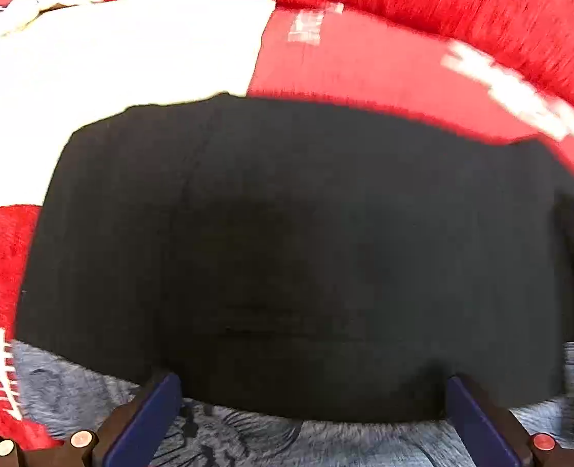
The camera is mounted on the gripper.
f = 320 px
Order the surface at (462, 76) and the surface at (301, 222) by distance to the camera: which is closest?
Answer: the surface at (301, 222)
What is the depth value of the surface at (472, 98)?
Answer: 24.6cm, roughly.
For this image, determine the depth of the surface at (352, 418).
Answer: The depth is 9.7cm.
